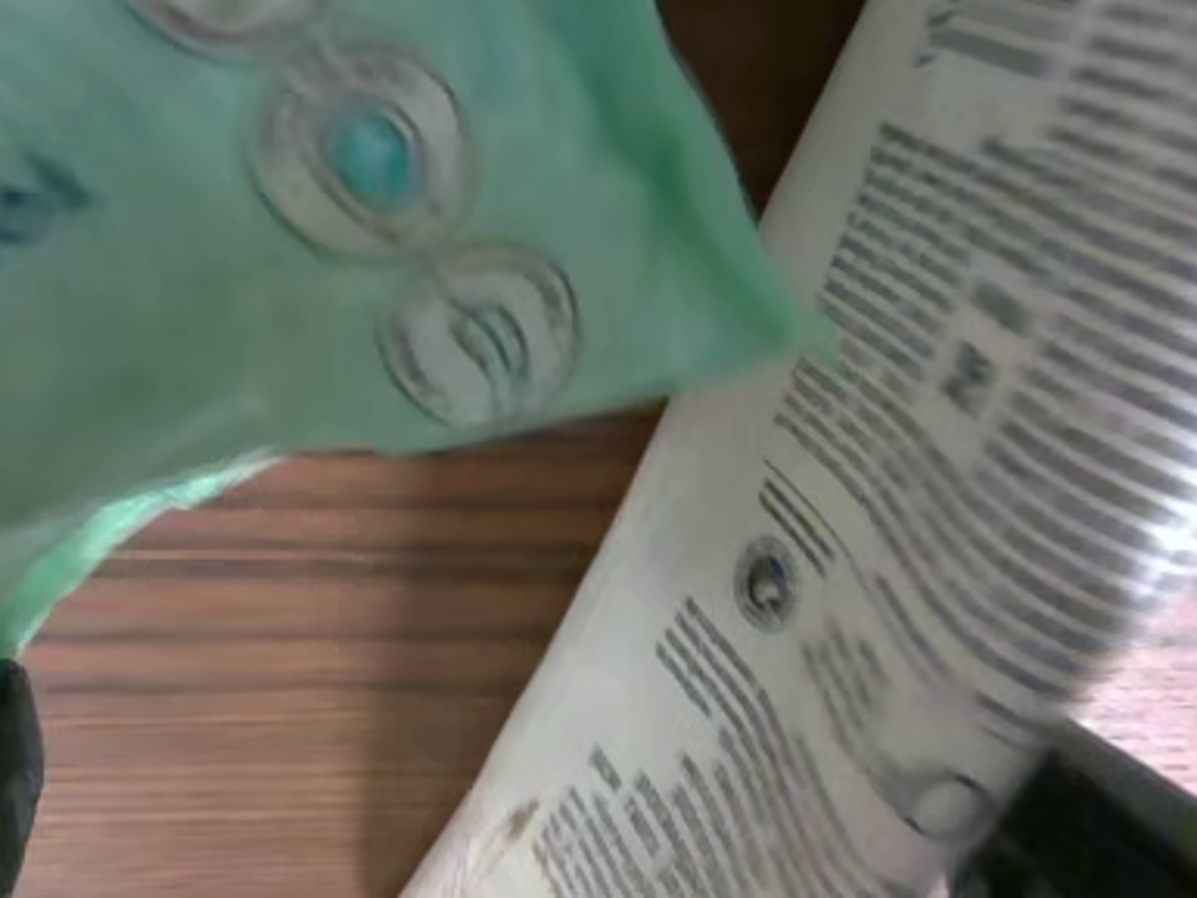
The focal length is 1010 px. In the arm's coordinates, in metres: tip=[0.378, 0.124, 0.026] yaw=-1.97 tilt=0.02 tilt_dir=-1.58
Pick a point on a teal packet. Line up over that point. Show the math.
Teal packet: pixel (76, 116)
Going straight down, the gripper lands at: (458, 525)
Error right in the picture: about -0.032 m
Error up in the picture: about 0.055 m
Picture right, in the arm's axes = (cos(yaw), sin(yaw)) = (cos(-1.97), sin(-1.97)) = (-0.389, -0.921)
Picture up, in the arm's axes = (-sin(yaw), cos(yaw)) = (0.921, -0.389)
Move = error right * picture right + error up * picture up = -0.032 * (-0.389, -0.921) + 0.055 * (0.921, -0.389) = (0.063, 0.008) m
New position = tip + move = (0.378, 0.124) + (0.063, 0.008) = (0.441, 0.132) m
Length of the move = sqrt(0.063^2 + 0.008^2) = 0.064 m
Lined up before the move (within 0.02 m)? 0.064 >= 0.02, so no
